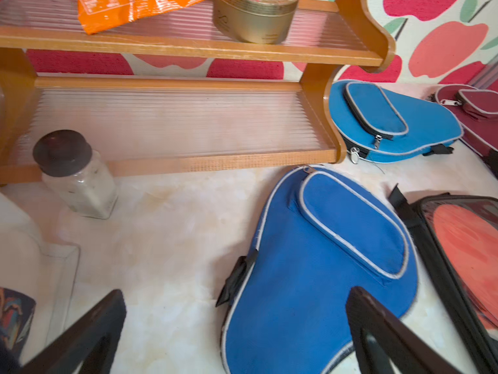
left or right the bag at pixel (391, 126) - right
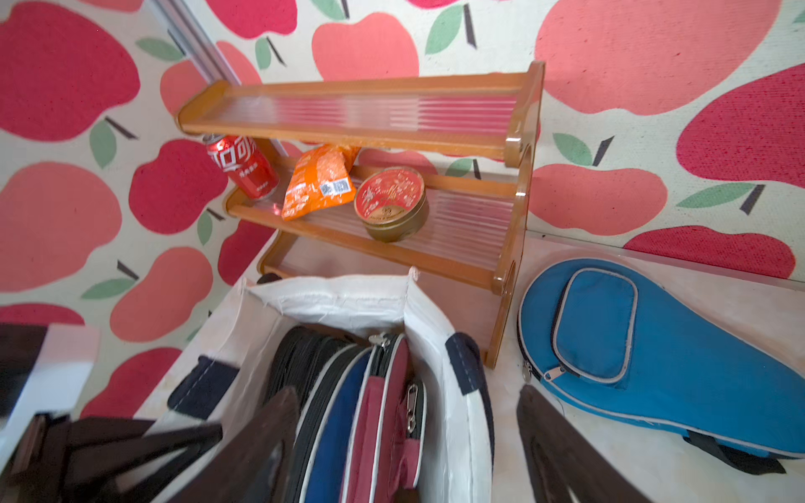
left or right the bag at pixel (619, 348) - right
